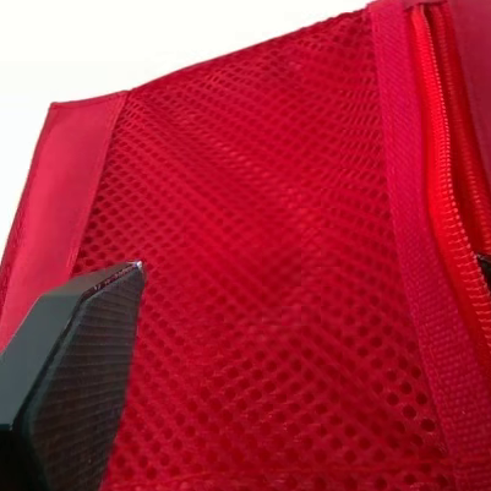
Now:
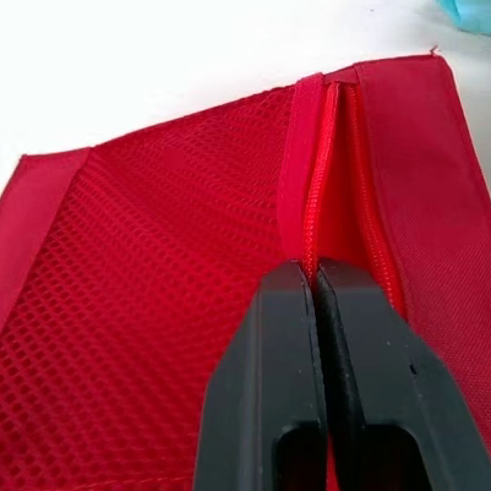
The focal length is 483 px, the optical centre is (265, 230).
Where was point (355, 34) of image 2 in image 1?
out of view
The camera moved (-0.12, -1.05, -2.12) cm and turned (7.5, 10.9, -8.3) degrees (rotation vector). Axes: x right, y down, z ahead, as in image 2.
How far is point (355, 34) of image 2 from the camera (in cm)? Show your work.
In image 1: out of view, so can't triangulate
Depth by eye: about 24.3 cm
